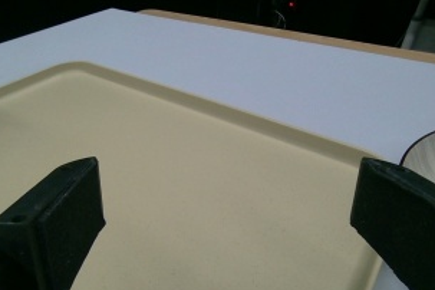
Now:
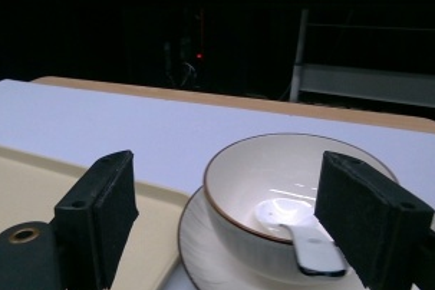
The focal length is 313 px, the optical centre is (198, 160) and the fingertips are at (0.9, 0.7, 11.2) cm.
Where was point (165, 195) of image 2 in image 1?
[336, 151]
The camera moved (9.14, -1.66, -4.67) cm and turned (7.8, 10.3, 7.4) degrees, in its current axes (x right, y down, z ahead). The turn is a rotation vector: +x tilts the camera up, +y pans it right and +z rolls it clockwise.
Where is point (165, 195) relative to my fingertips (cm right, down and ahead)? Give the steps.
In image 1: (336, 151)
Lens distortion: small
Corrected for the turn = (336, 151) rotated by (-7.8, -10.3, -7.4) degrees = (274, 180)
Shift in x = 274 − 165 = 109 px
Pixels from centre = 274 − 198 = 76 px
Depth = (focal length × move right − pixels from centre × move ahead) ÷ shift = (313 × 9.14 − 76 × (-4.67)) ÷ 109 = (2860.82 − (-354.92)) ÷ 109 = 3215.74 ÷ 109 = 29.5 cm
Right of the camera = (x − centre x) × depth ÷ focal length = (165 − 198) × 29.5 ÷ 313 = -3.1 cm
Down from the camera = (y − centre y) × depth ÷ focal length = (195 − 160) × 29.5 ÷ 313 = 3.3 cm
From the fingertips = (right, down, depth) − fingertips = (-3.1, 3.3, 29.5) − (0.9, 0.7, 11.2) = (-4.0, 2.6, 18.3) cm
Would the fingertips close on that exact spot? no
